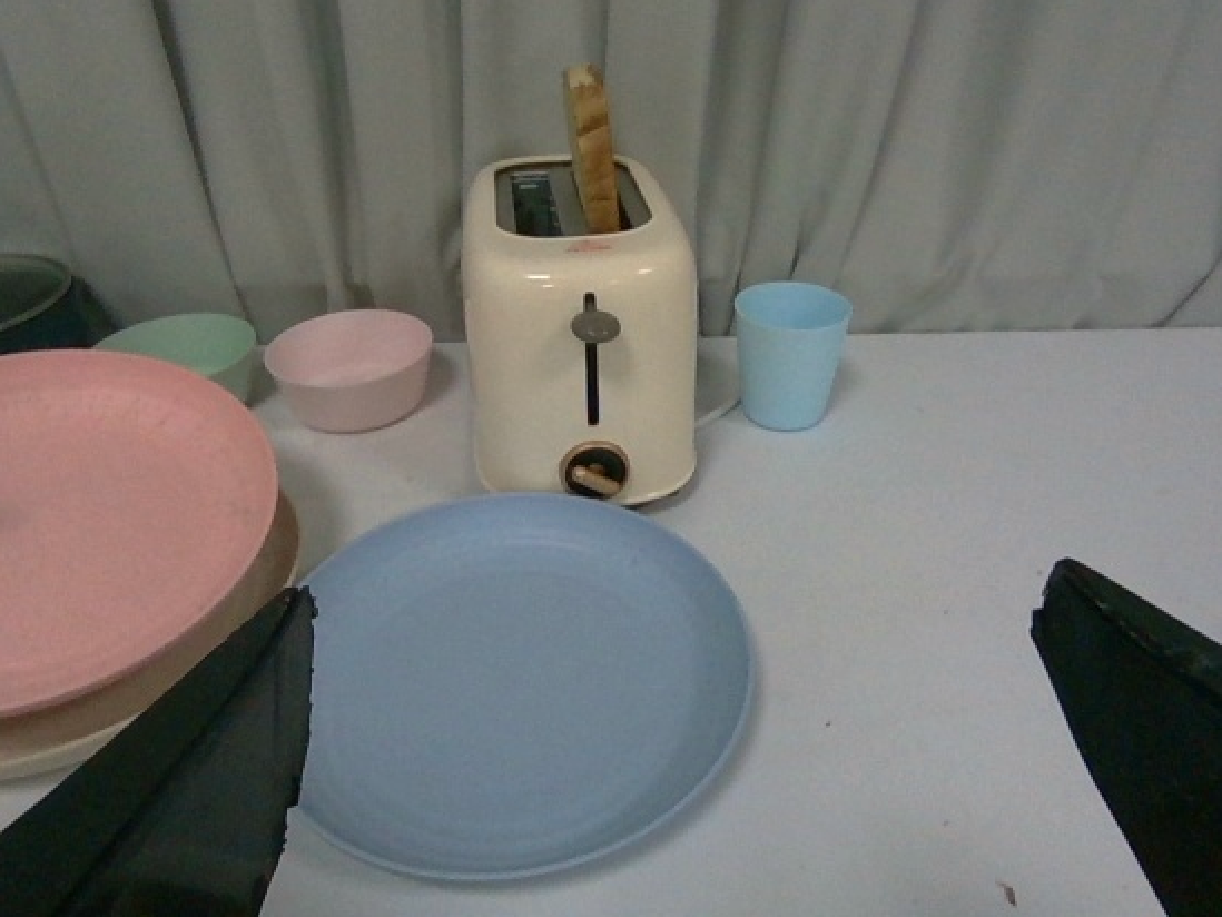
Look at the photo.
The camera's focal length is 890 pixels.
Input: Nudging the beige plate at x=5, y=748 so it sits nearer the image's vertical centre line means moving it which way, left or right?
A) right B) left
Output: A)
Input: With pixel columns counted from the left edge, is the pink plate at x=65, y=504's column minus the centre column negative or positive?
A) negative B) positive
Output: A)
